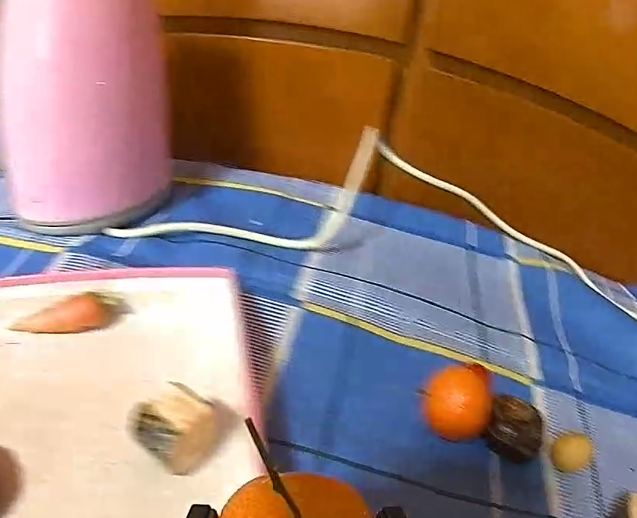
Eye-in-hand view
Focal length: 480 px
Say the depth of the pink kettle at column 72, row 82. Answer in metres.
Approx. 0.293 m
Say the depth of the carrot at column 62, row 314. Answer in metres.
Approx. 0.248 m
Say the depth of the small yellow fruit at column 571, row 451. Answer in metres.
Approx. 0.230 m
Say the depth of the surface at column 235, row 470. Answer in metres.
Approx. 0.194 m
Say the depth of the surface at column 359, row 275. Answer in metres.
Approx. 0.358 m
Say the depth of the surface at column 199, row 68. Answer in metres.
Approx. 0.472 m
